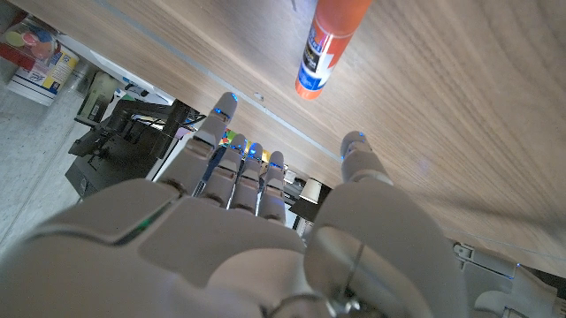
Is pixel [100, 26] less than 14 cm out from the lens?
no

